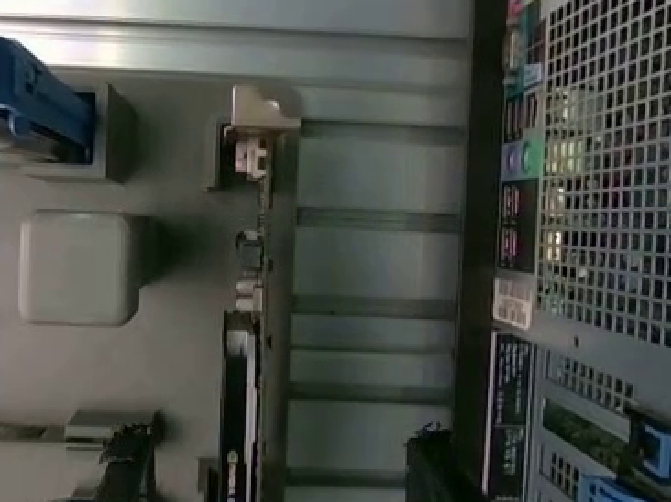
Could you estimate how far point [21, 213] is from the camera?
[A] 637 millimeters [B] 439 millimeters [C] 303 millimeters
=> [C]
Which sits in front relative to the camera, point [571, 400] or point [512, 352]?
[A] point [512, 352] [B] point [571, 400]
=> [B]
From this vantage point, how far off is point [296, 338]?
[A] 197 millimeters [B] 330 millimeters [C] 552 millimeters [D] 923 millimeters
=> [B]
Is point [147, 402] at less than 770 millimeters from the camera?
[A] Yes [B] No
=> [A]
is point [444, 171] further away than 500 millimeters from cam
[A] No [B] Yes
=> [A]
